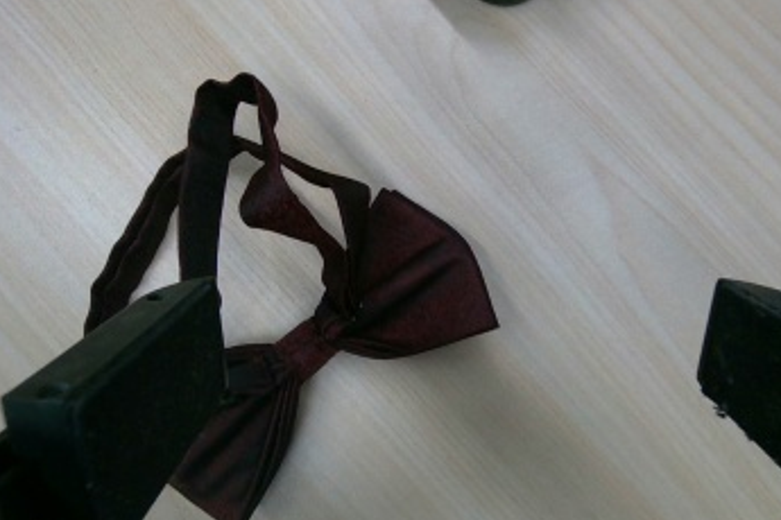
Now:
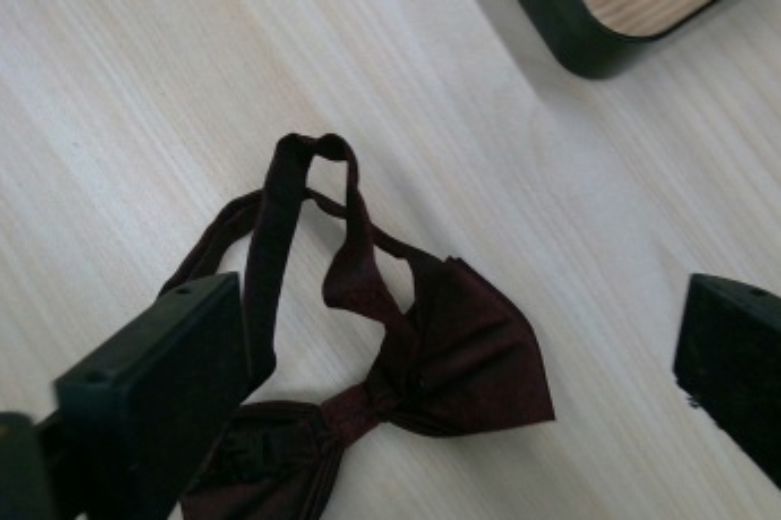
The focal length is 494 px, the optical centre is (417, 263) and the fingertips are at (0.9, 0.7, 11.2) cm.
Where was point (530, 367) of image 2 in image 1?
[469, 279]
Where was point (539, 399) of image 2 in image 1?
[480, 308]
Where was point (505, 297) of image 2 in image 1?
[443, 221]
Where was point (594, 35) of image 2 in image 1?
out of view
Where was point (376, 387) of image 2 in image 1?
[323, 317]
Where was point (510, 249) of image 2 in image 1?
[444, 177]
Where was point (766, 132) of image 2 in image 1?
[682, 36]
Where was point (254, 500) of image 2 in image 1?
[222, 438]
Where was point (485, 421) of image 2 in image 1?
[432, 337]
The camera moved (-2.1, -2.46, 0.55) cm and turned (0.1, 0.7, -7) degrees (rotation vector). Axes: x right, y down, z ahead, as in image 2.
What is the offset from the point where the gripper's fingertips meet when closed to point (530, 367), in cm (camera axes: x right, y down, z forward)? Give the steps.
In image 1: (469, 279)
Lens distortion: small
Corrected for the turn = (469, 279) rotated by (-0.1, -0.7, 7) degrees = (461, 286)
Shift in y = 286 − 367 = -81 px
Pixels from centre = 286 − 263 = 23 px
Depth = (focal length × move down − pixels from centre × move ahead) / shift = (494 × (-2.46) − 23 × 0.55) / (-81) = (-1215.24 − 12.65) / (-81) = -1227.89 / (-81) = 15.2 cm
Right of the camera = (x − centre x) × depth / focal length = (530 − 417) × 15.2 / 494 = 3.5 cm
Down from the camera = (y − centre y) × depth / focal length = (367 − 263) × 15.2 / 494 = 3.2 cm
From the fingertips = (right, down, depth) − fingertips = (3.5, 3.2, 15.2) − (0.9, 0.7, 11.2) = (2.6, 2.5, 4.0) cm
Between the fingers? no
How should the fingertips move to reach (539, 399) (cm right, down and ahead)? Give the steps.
In image 1: (480, 308)
Lens distortion: small
Corrected for the turn = (480, 308) rotated by (-0.1, -0.7, 7) degrees = (468, 316)
Shift in y = 316 − 399 = -83 px
Pixels from centre = 316 − 263 = 53 px
Depth = (focal length × move down − pixels from centre × move ahead) / shift = (494 × (-2.46) − 53 × 0.55) / (-83) = (-1215.24 − 29.15) / (-83) = -1244.39 / (-83) = 15.0 cm
Right of the camera = (x − centre x) × depth / focal length = (539 − 417) × 15.0 / 494 = 3.7 cm
Down from the camera = (y − centre y) × depth / focal length = (399 − 263) × 15.0 / 494 = 4.1 cm
From the fingertips = (right, down, depth) − fingertips = (3.7, 4.1, 15.0) − (0.9, 0.7, 11.2) = (2.8, 3.4, 3.8) cm
Between the fingers? no
